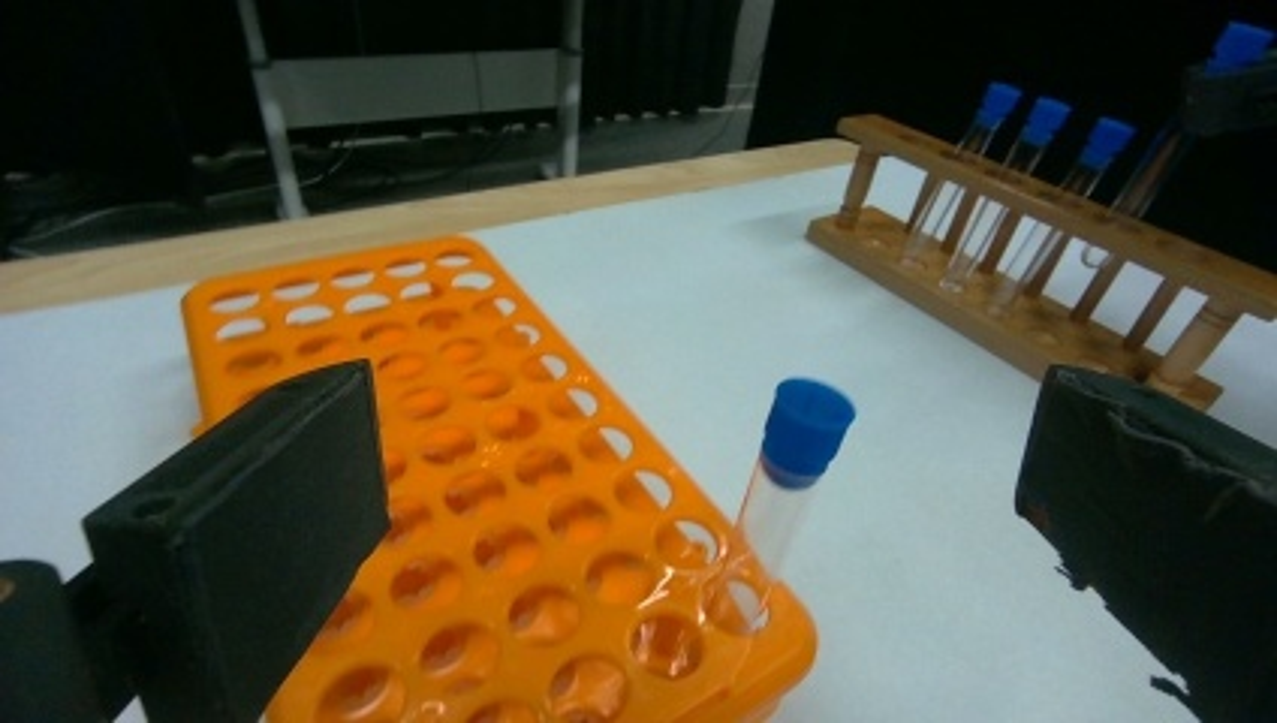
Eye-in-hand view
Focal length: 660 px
Query: If the test tube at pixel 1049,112 and the bright blue cap at pixel 814,414 were towed in a line straight toward the camera, would the test tube be in front?
Result: no
Query: Reading the image from right to left, which do you come to first, the test tube or the bright blue cap at pixel 814,414?
Result: the test tube
Query: First claim: the bright blue cap at pixel 814,414 is closer to the camera than the test tube. Second claim: the test tube is closer to the camera than the bright blue cap at pixel 814,414. Which should be rejected, the first claim or the second claim?
Result: the second claim
Query: To help a person at the camera spot the test tube, should I tell them it's left or right of the bright blue cap at pixel 814,414?
Result: right
Query: The wooden rack at pixel 1049,332 would end up on which side, left or right, if the picture were turned through 180°?
Result: left
